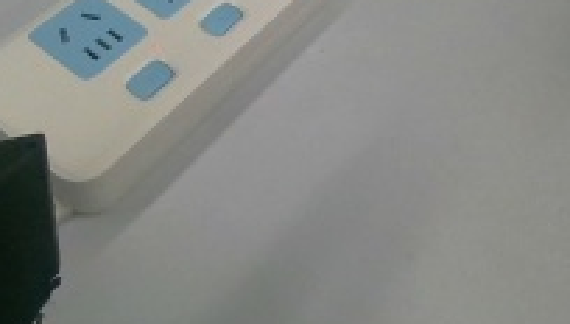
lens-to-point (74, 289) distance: 21.9 cm
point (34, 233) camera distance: 8.2 cm
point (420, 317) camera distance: 23.0 cm
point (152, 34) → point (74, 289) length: 10.1 cm
